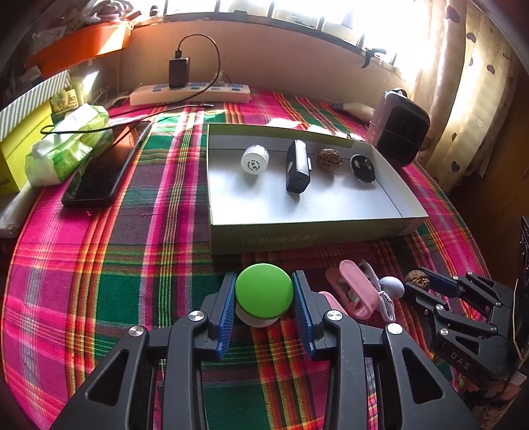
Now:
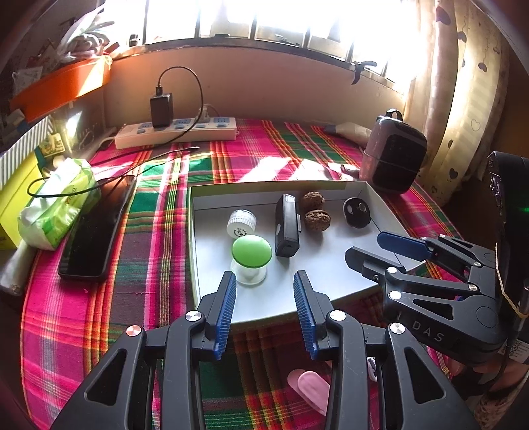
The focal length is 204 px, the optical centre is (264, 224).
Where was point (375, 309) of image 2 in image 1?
[382, 253]
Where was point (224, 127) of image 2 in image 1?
[239, 91]
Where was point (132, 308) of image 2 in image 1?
[135, 228]
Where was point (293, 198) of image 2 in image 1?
[304, 145]
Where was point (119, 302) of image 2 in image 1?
[122, 223]
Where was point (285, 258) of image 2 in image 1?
[295, 194]
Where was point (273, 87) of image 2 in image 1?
[286, 63]
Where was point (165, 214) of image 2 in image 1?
[180, 151]
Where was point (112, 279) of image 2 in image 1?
[118, 204]
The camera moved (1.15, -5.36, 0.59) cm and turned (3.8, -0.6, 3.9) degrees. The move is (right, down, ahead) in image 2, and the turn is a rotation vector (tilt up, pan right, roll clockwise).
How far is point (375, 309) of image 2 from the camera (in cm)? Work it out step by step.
Same point in image 1: (382, 253)
Lens distortion: too large to triangulate
Depth ≈ 17.3 cm
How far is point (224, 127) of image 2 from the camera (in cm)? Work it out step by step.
Same point in image 1: (239, 91)
Lens distortion: too large to triangulate
Depth ≈ 35.2 cm
